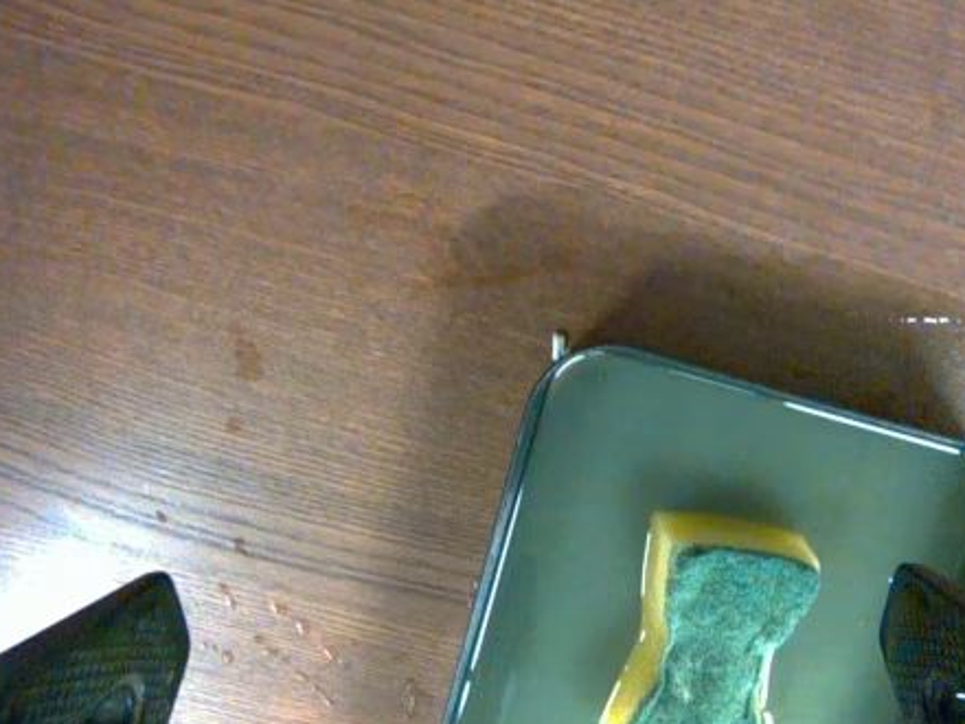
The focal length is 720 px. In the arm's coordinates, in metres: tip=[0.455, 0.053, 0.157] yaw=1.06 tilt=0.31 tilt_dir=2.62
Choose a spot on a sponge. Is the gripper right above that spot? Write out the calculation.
Sponge: pixel (729, 586)
Spot straight below the gripper: (535, 385)
Gap right in the image ≈ 0.066 m
Gap up in the image ≈ -0.066 m
Image right, in the arm's axes = (cos(yaw), sin(yaw)) = (cos(1.06), sin(1.06)) = (0.489, 0.872)
Image up, in the arm's axes = (-sin(yaw), cos(yaw)) = (-0.872, 0.489)
Move = gap right × image right + gap up × image up = 0.066 × (0.489, 0.872) + (-0.066) × (-0.872, 0.489) = (0.090, 0.025) m
Target = tip + move = (0.455, 0.053) + (0.090, 0.025) = (0.545, 0.078) m
Distance to move = √(0.090² + 0.025²) = 0.093 m
Lined up (within 0.02 m)? 0.093 ≥ 0.02, so no
